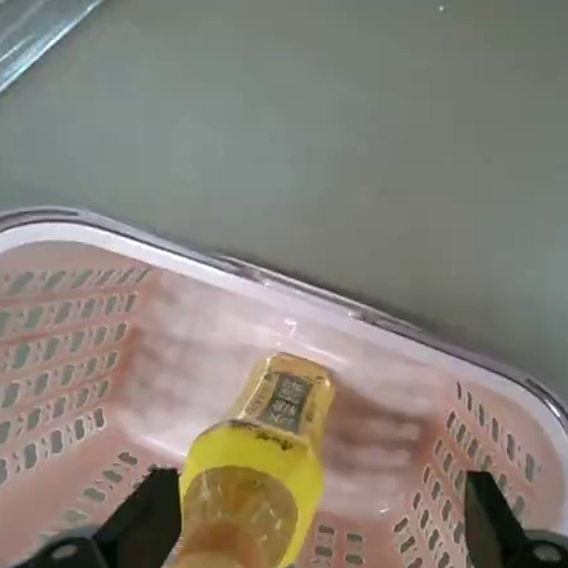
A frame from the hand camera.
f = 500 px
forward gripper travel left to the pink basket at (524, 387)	0.058 metres
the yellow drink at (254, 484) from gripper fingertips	0.056 metres
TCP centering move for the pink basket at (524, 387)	right 0.080 metres, then up 0.014 metres
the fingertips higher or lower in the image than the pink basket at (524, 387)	lower
